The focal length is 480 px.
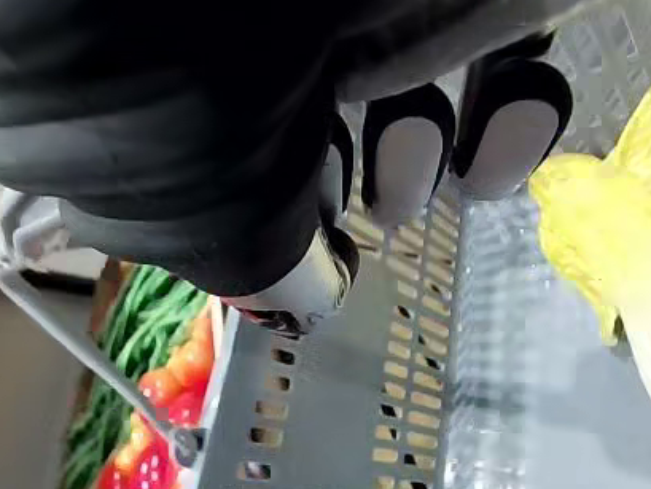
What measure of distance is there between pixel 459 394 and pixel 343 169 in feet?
0.844

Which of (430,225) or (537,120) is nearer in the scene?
(537,120)

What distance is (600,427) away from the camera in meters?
0.262

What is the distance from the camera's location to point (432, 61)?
70 millimetres

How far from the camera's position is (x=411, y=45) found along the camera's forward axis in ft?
0.223

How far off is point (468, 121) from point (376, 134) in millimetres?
19

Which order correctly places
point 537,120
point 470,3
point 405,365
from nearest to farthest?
point 470,3
point 537,120
point 405,365

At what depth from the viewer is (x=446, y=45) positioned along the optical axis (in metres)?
0.067

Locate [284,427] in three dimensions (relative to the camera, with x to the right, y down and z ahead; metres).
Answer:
(-0.020, 0.088, 0.225)

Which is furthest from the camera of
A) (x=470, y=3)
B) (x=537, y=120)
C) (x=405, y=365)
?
(x=405, y=365)

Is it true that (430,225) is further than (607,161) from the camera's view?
Yes

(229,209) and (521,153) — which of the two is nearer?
(229,209)

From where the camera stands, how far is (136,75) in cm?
4.9

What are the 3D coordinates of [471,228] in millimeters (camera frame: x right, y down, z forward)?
(103, -11, 345)

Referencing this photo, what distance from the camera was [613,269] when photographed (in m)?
0.226

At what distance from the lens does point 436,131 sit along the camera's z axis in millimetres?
98

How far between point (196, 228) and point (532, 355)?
0.908ft

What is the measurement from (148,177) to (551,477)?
0.292 metres

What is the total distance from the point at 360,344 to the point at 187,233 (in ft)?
0.692

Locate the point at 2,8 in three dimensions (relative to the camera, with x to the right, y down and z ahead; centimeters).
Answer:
(-2.8, -2.1, 4.2)

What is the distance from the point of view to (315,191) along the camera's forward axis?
8.1cm

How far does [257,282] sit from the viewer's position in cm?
9.0
